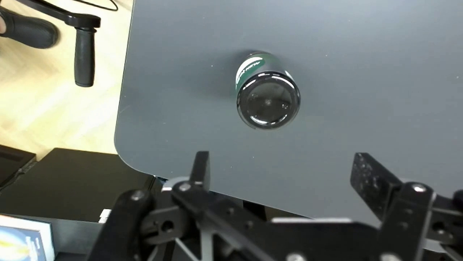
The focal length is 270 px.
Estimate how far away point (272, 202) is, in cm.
48.8
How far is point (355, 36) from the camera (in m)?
0.346
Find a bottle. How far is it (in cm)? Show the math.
Location: (267, 91)
Endpoints: (236, 92), (298, 88)
Apparent span = √((298 - 236)² + (92 - 88)²) = 62 px
Physical span ≈ 5.9 cm
Distance = focal length · physical span / apparent span = 270 · 5.9 / 62 = 25.7 cm
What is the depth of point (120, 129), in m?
0.413
